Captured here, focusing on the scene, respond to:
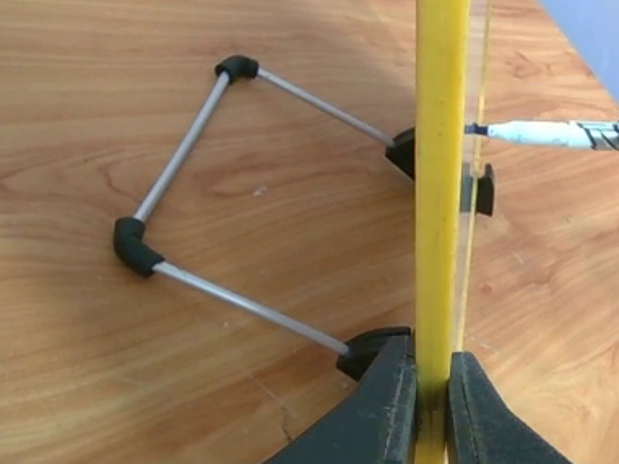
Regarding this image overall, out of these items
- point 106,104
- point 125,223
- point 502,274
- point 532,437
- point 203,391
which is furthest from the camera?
point 502,274

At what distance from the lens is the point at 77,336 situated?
0.254m

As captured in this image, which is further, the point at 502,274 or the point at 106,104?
the point at 502,274

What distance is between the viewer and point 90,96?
12.77 inches

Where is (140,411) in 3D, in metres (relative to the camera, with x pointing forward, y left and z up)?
(0.248, 0.056, -0.061)

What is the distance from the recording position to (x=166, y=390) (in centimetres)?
25.8

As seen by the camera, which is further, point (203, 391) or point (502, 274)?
point (502, 274)

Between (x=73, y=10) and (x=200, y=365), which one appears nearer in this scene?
(x=200, y=365)

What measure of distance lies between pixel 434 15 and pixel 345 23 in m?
0.420

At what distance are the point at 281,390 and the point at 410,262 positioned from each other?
0.120 m

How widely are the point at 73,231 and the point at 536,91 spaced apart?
0.451m

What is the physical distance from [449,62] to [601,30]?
79.1 cm

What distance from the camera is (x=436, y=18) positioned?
0.261ft

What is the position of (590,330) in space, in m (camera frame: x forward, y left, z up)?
(0.427, -0.181, -0.063)

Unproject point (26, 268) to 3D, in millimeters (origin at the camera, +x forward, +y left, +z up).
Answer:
(260, 95, -13)

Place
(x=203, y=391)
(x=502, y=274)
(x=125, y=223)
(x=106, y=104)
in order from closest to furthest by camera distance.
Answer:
(x=203, y=391) < (x=125, y=223) < (x=106, y=104) < (x=502, y=274)

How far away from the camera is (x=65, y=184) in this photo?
290mm

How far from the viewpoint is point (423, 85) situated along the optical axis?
0.085 meters

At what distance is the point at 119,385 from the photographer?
25.1cm

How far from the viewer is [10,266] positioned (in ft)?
0.847

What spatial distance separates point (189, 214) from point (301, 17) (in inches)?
7.86

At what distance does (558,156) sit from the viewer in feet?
1.800

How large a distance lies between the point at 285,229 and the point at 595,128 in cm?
15.4
